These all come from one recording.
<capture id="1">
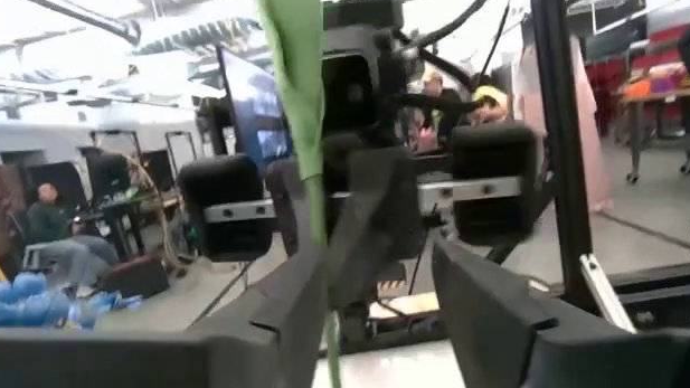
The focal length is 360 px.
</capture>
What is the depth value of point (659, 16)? 4.5 meters.
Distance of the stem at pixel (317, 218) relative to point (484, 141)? 0.1 meters.
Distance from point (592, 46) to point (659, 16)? 0.7 meters.
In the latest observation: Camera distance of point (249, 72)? 1.3 meters.
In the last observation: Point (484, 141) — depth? 0.2 meters.
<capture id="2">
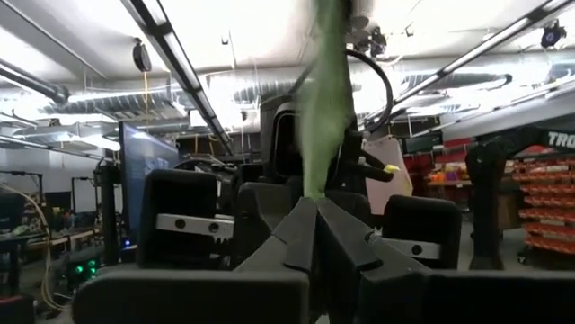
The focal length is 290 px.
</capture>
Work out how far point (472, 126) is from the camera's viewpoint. 5.4 meters.
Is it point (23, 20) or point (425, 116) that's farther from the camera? Point (425, 116).
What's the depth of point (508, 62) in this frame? 4.1 meters.
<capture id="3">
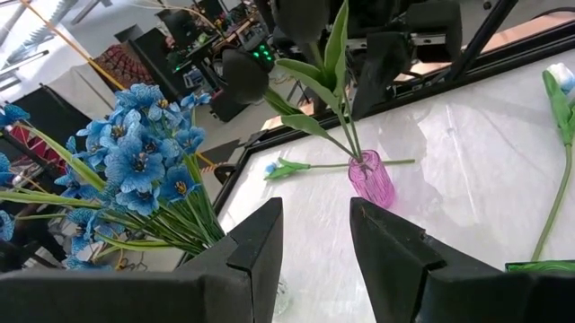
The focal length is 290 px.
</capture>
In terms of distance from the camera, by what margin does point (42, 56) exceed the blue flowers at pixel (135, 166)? 4.3 meters.
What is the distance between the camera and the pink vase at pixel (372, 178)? 0.4 meters.
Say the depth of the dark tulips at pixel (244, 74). 0.2 meters.
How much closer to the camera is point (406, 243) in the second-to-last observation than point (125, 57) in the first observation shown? 4.2 meters.
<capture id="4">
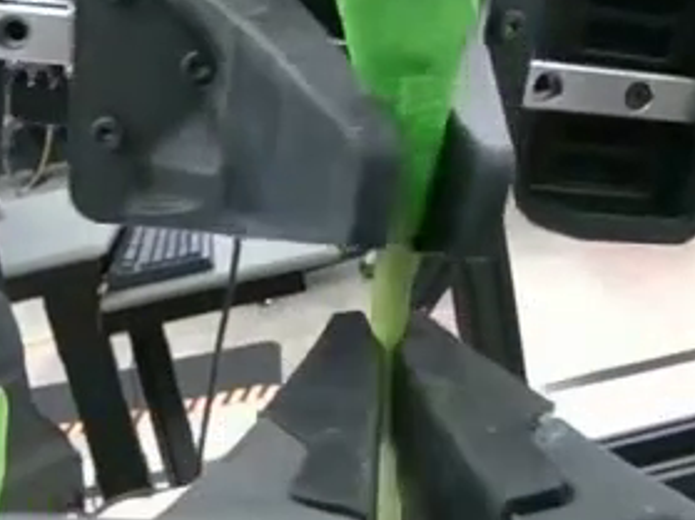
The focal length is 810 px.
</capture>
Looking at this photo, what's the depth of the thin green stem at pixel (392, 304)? 0.1 meters.
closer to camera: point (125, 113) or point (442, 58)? Point (442, 58).
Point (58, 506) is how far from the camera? 0.6 meters.
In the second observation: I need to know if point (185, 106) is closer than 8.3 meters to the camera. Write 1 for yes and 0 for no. 1
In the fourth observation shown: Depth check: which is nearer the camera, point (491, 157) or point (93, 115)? Point (491, 157).
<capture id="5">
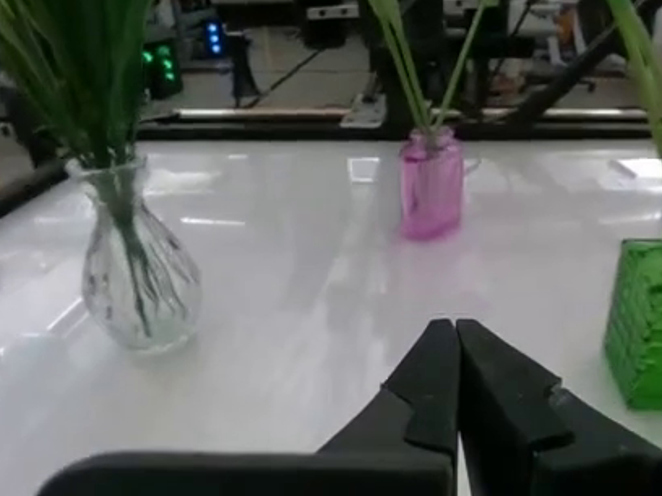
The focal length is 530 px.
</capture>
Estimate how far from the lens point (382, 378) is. 0.3 meters.
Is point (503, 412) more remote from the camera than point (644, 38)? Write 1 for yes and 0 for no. 0
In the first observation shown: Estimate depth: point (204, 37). 4.3 meters.
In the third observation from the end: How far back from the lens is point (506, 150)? 0.4 meters.
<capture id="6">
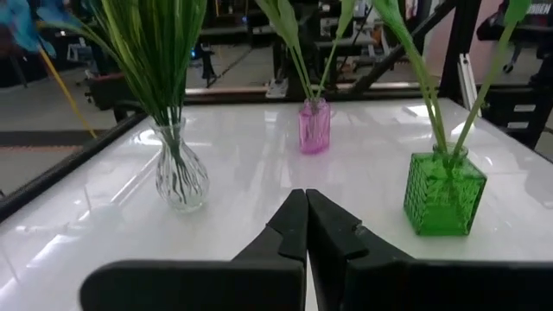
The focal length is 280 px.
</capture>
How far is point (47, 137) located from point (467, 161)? 3.5 meters.
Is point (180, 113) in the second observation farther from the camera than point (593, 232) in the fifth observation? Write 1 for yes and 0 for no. 1
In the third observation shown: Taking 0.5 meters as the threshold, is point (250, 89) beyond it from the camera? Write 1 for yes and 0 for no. 0
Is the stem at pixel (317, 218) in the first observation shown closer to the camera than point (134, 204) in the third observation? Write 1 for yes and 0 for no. 1
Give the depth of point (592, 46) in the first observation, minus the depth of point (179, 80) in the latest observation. 4.5 meters.
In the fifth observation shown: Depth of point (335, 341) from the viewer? 0.3 meters.
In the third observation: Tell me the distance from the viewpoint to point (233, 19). 4.3 meters.
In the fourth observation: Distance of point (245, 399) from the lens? 2.5 meters.
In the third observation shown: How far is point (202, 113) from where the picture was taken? 5.1 meters.
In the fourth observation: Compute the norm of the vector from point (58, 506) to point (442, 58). 0.6 meters.
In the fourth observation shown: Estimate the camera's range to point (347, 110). 0.1 meters.
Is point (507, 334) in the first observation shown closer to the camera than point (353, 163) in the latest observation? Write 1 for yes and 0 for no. 1
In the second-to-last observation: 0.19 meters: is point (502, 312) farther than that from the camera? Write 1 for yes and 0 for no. 1
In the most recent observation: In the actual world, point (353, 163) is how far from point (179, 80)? 0.3 meters.
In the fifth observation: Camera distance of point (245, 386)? 0.3 meters.
